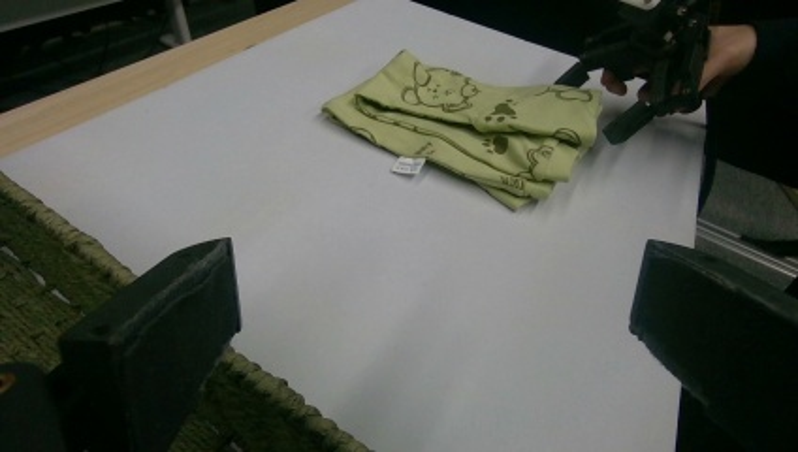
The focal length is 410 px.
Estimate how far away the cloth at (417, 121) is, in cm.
37.7
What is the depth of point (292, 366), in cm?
23.8
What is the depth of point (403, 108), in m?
0.401
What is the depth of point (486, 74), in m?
0.500
